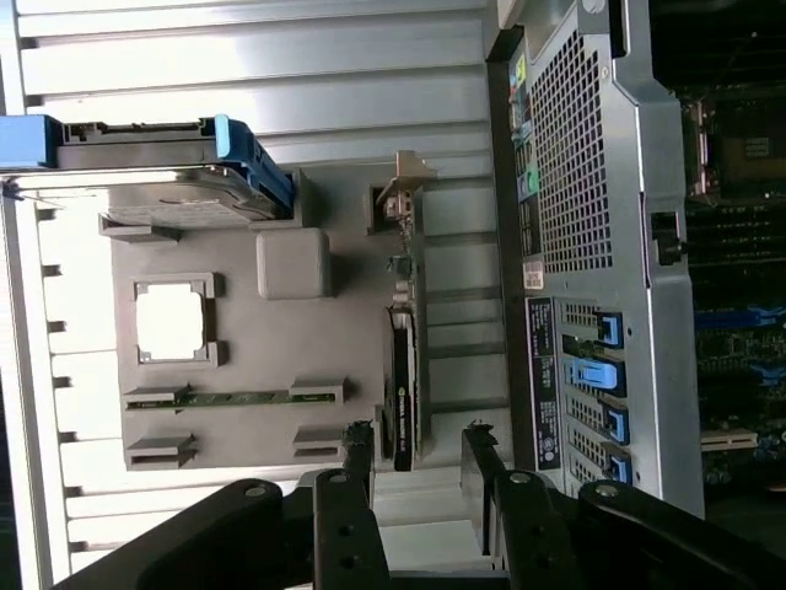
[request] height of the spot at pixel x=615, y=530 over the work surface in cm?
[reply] Its height is 25.2 centimetres.
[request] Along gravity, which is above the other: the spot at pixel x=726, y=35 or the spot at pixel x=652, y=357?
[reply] It's the spot at pixel x=652, y=357.
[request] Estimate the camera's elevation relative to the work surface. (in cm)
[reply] It's 34.6 centimetres up.
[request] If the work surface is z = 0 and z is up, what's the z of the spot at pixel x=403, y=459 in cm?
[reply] Its height is 7.7 centimetres.
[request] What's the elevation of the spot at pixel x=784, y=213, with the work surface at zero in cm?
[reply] Its height is 1.9 centimetres.
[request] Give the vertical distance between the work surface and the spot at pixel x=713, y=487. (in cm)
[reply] It's 2.4 centimetres up.
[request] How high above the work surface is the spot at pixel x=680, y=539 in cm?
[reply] It's 26.2 centimetres up.
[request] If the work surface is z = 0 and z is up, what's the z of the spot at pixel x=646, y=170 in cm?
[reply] Its height is 16.9 centimetres.
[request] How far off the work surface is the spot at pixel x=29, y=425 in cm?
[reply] It's 0.0 centimetres up.
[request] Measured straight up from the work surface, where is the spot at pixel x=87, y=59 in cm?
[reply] It's 0.0 centimetres up.
